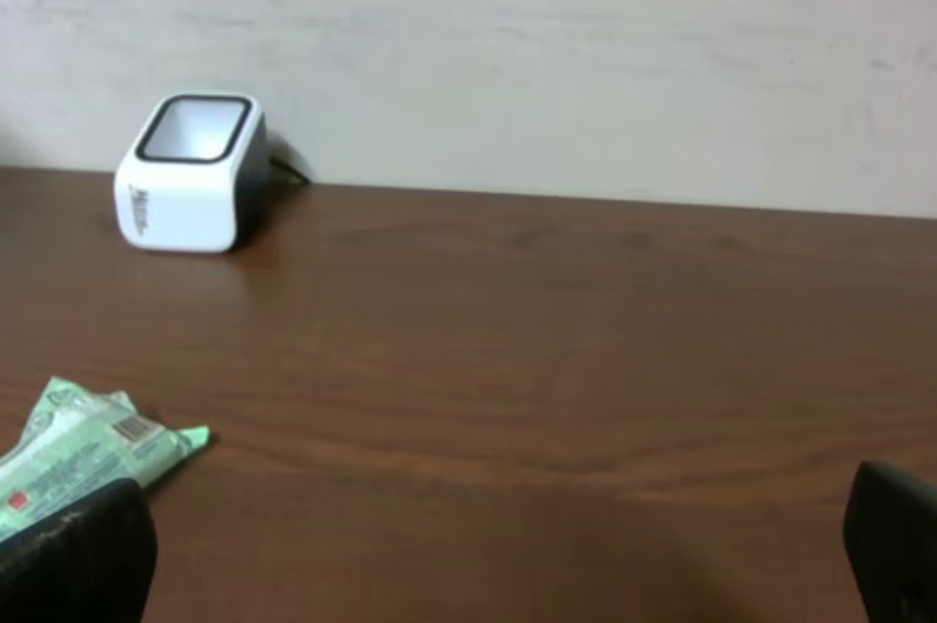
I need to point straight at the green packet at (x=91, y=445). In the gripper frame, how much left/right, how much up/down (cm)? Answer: 17.1 centimeters left / 11.3 centimeters down
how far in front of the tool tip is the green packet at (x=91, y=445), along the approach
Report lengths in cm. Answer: ~16.5 centimeters
